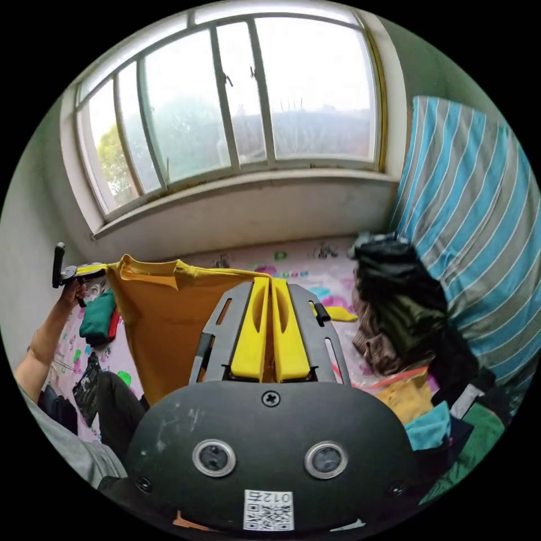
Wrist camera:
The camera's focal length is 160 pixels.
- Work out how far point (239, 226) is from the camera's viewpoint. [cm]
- 119 cm.
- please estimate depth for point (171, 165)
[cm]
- I'd say 99 cm.
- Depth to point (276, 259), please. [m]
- 1.18 m, roughly.
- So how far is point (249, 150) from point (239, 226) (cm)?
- 61 cm or so.
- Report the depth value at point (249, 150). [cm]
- The depth is 100 cm.
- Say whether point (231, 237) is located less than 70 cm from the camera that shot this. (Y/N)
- N.
